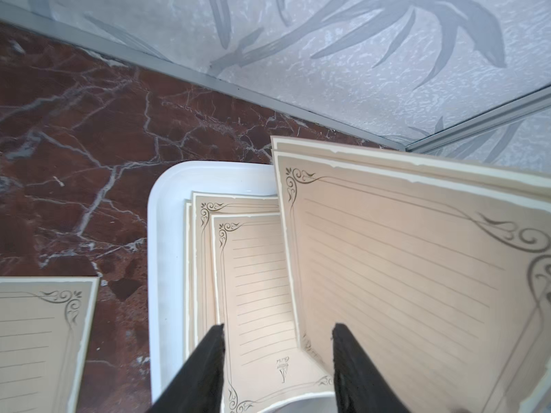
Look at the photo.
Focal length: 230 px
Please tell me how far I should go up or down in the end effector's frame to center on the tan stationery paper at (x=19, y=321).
Down 10 cm.
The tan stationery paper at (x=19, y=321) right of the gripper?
No
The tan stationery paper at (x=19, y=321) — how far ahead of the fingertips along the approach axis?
About 8 cm.
